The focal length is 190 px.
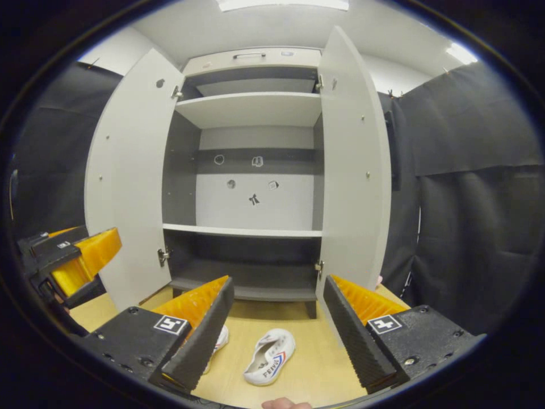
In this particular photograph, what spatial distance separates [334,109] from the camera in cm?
34.5

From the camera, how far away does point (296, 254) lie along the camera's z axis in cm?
69.0

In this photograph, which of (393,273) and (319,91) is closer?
(319,91)

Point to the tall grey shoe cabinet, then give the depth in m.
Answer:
[252,187], 0.725 m

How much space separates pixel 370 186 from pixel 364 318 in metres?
0.19

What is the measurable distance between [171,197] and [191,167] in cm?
20.0

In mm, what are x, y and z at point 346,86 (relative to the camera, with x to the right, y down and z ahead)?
(136, -252, 249)

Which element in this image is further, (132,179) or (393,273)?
(393,273)

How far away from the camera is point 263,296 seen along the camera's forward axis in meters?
0.43

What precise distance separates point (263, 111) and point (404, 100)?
1.15m

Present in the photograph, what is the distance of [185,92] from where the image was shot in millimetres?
488

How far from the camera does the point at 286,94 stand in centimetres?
45.7

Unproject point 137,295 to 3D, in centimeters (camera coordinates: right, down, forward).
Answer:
(-34.1, 25.2, 30.2)

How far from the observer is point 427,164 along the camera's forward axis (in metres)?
0.79

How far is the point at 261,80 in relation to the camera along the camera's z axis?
1.792ft

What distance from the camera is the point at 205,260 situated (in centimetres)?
66.5

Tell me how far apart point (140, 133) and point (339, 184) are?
495 mm

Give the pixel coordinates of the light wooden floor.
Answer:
(309, 363)

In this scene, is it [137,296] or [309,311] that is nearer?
[137,296]
